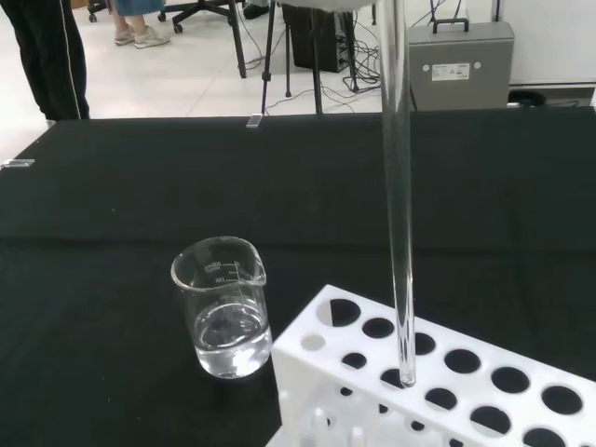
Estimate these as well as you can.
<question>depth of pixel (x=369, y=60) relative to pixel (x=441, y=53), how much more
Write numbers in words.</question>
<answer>One hundred five centimetres.</answer>
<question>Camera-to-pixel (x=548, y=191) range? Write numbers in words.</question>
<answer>Sixty-five centimetres.</answer>
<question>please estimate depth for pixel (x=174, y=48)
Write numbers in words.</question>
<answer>Three hundred seventy-eight centimetres.</answer>
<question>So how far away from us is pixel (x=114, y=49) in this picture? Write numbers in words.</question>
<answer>Three hundred eighty-nine centimetres.</answer>
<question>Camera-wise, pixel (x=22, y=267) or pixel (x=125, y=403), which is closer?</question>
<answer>Pixel (x=125, y=403).</answer>
